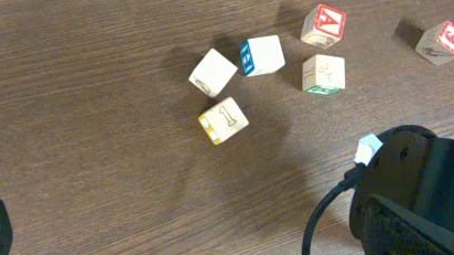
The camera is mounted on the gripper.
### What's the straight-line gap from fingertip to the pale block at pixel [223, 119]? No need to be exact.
About 22 centimetres straight-line.

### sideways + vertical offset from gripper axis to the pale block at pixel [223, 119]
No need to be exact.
You'd move 3 centimetres to the right and 9 centimetres down.

